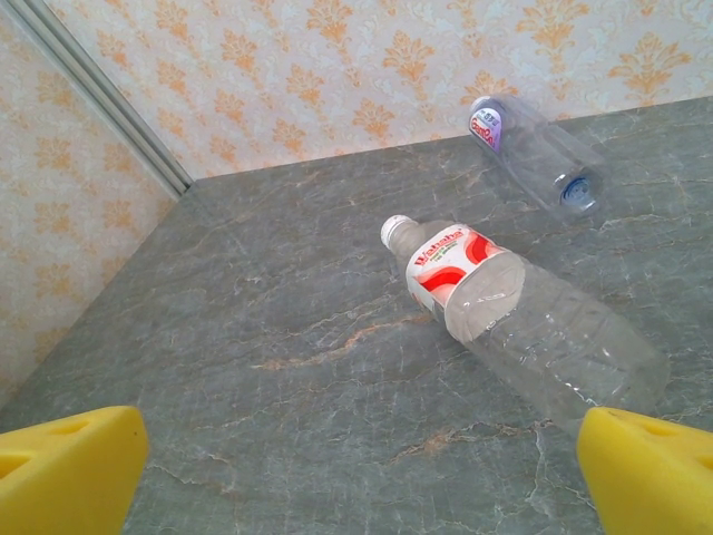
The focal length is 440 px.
[INFO] nearest to cam (the surface at (158, 181)|the red-labelled bottle at (507, 307)): The red-labelled bottle at (507, 307)
[INFO] camera depth of the surface at (677, 246): 29.3 cm
[INFO] the surface at (418, 143) depth: 52.4 cm
[INFO] the surface at (247, 499) z distance from camera: 30.2 cm
[INFO] direct distance the surface at (69, 29)–the red-labelled bottle at (507, 307): 72.3 cm
[INFO] the surface at (589, 85) camera range: 41.1 cm
